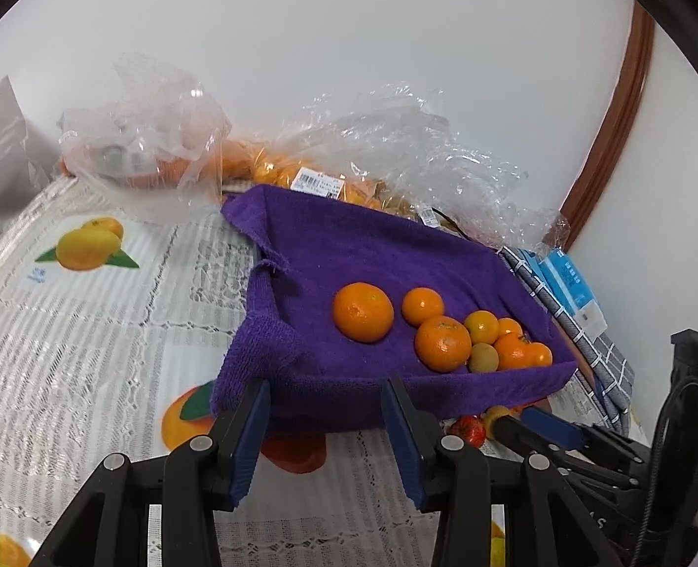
- How far does the camera sit from the spot at pixel (551, 456)? [millimetres] No need to be exact.
= 117
- Is the spot at pixel (362, 70) more than 700 mm from where the picture was taken?
= no
- Compared with the spot at pixel (239, 555), is the spot at pixel (420, 555) closer to the camera?
= no
- depth of the spot at pixel (134, 81)
[millimetres] No need to be exact.
= 147
- dist the spot at pixel (551, 456) to the spot at pixel (239, 555)? [millimetres] No need to be exact.
= 160
- the depth at the spot at pixel (444, 221)? [millimetres] No need to be exact.
= 421
- How far back from the lens is the spot at pixel (347, 310)? [millimetres] No need to be exact.
= 188
